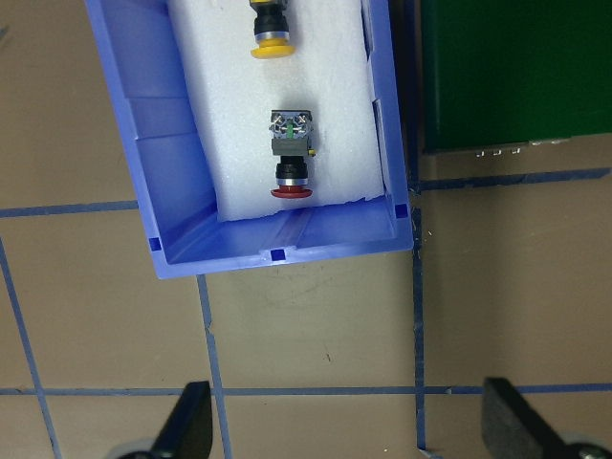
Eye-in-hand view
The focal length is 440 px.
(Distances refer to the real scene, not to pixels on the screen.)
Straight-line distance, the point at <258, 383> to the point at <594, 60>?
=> Roughly 46.4 cm in a straight line.
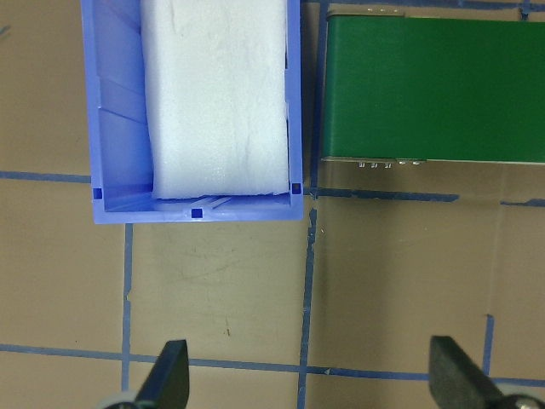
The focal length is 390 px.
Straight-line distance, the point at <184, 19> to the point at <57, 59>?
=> Roughly 18.1 cm in a straight line.
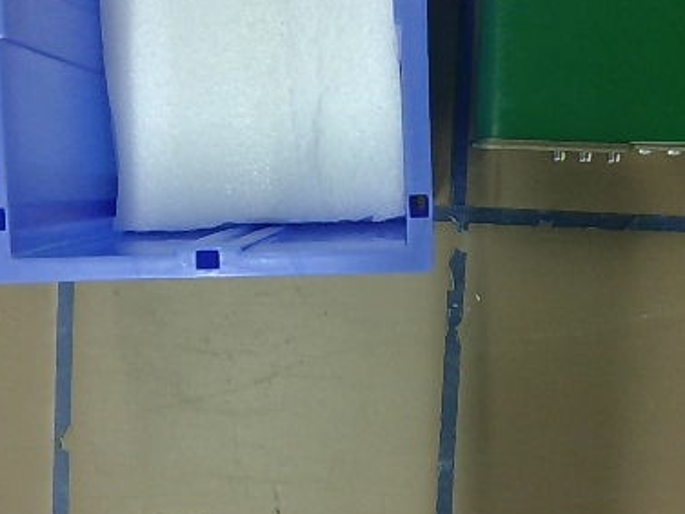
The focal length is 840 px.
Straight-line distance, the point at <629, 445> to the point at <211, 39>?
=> Roughly 34.8 cm in a straight line.
